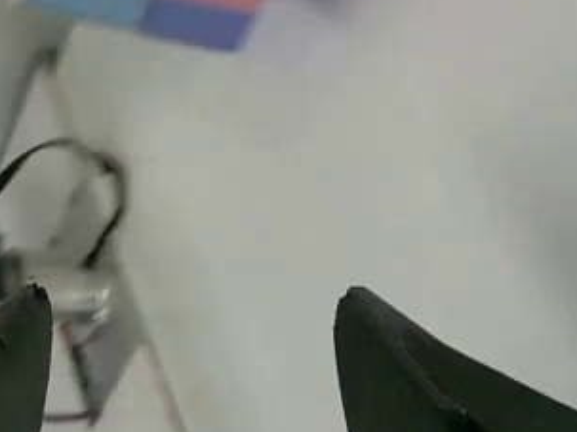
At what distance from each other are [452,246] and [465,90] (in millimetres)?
77

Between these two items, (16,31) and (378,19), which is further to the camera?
(16,31)

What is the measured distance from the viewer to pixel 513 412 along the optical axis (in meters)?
0.09

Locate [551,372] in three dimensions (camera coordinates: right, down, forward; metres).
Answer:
(0.110, 0.066, 0.331)

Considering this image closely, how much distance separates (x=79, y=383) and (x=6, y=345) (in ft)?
1.95

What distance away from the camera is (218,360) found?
0.52 meters

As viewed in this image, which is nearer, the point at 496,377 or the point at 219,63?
the point at 496,377

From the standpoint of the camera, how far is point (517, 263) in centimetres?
34.8

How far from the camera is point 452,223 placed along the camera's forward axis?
1.238ft

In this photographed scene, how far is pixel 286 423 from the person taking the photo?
46.2 centimetres

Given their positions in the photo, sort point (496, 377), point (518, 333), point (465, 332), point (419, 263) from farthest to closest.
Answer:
point (419, 263), point (465, 332), point (518, 333), point (496, 377)

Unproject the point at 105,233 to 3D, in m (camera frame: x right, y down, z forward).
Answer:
(-0.162, 0.015, 0.652)

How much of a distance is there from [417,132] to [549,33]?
0.271 ft

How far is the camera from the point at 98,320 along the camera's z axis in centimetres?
65.1

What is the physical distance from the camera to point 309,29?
1.560ft

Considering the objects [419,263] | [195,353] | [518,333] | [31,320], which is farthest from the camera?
[195,353]

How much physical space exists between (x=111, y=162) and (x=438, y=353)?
1.961 feet

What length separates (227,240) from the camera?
0.53m

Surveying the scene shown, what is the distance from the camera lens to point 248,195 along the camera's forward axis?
51.3cm

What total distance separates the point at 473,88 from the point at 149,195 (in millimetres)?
328

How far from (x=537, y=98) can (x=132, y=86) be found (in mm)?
410

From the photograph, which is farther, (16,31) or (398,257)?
(16,31)

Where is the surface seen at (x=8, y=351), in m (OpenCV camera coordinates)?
(-0.042, 0.020, 0.110)
